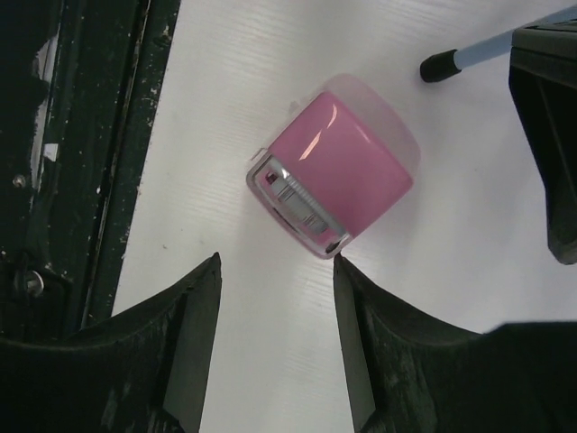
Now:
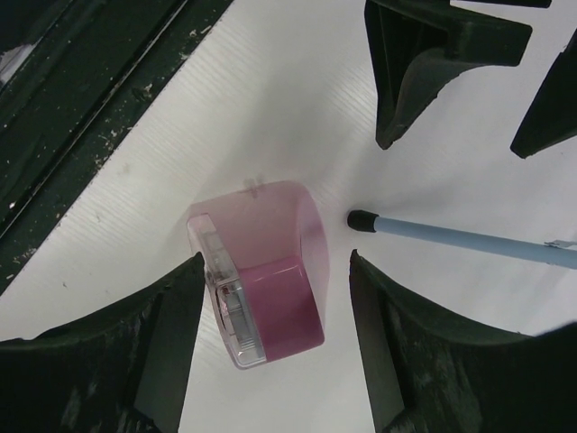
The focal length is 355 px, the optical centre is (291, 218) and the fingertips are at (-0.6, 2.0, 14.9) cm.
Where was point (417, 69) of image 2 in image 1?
out of view
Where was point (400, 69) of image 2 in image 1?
out of view
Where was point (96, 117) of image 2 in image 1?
[134, 83]
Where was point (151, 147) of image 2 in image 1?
[187, 87]
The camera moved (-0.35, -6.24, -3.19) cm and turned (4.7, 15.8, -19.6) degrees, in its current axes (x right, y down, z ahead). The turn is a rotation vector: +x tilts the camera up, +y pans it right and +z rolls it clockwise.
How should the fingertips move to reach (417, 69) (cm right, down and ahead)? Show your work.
In image 1: out of view, so can't triangulate
Depth ~ 14.1 cm
Right of the camera = (x - centre x) * depth / focal length = (417 - 291) * 14.1 / 355 = 5.0 cm
Down from the camera = (y - centre y) * depth / focal length = (69 - 218) * 14.1 / 355 = -5.9 cm
Offset = (right, down, depth) - fingertips = (5.0, -5.9, 14.1) - (-0.6, 2.0, 14.9) = (5.6, -7.9, -0.8) cm
Between the fingers? no
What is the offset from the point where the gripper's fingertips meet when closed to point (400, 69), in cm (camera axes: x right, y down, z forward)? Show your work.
In image 1: out of view, so can't triangulate
Depth ~ 17.1 cm
Right of the camera = (x - centre x) * depth / focal length = (400 - 291) * 17.1 / 355 = 5.3 cm
Down from the camera = (y - centre y) * depth / focal length = (69 - 218) * 17.1 / 355 = -7.2 cm
Offset = (right, down, depth) - fingertips = (5.3, -7.2, 17.1) - (-0.6, 2.0, 14.9) = (5.9, -9.2, 2.2) cm
Between the fingers? no
